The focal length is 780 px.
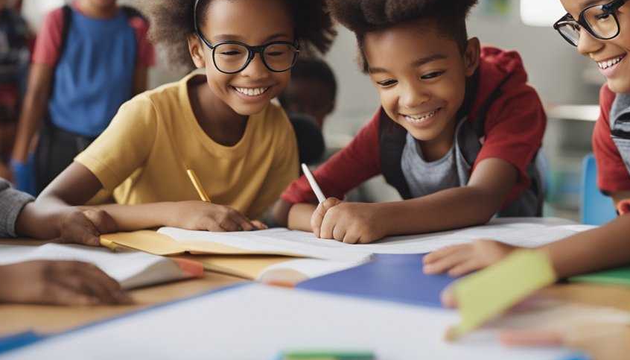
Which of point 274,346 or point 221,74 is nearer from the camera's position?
point 274,346

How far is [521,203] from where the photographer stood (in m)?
1.62

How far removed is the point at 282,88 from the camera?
4.78 feet

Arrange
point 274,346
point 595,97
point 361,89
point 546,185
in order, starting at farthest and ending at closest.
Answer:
point 595,97 > point 361,89 > point 546,185 > point 274,346

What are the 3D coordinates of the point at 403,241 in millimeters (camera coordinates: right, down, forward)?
(115, 79, 1018)

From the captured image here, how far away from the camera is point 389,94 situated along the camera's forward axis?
4.44 feet

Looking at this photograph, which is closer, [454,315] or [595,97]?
[454,315]

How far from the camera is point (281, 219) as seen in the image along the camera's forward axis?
4.44 feet

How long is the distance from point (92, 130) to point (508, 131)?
1617mm

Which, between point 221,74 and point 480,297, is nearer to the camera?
point 480,297

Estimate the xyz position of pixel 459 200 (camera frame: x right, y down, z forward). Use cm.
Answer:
(22, 3, 117)

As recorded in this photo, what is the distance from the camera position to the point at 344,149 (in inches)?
59.4

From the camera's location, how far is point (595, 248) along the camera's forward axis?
762mm

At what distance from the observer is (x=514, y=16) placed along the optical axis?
4964 mm

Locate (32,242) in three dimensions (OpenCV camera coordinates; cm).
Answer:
(-37, 8, 102)

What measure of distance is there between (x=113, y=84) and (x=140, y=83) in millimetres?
111

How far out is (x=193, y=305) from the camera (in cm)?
65

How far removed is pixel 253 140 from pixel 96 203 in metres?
0.33

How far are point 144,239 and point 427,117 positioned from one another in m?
0.57

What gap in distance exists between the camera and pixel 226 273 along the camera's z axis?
82 cm

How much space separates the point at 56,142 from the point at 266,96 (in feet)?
4.50

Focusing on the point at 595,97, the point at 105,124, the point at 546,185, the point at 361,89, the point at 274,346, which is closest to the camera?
the point at 274,346

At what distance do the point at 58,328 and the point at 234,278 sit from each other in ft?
0.74
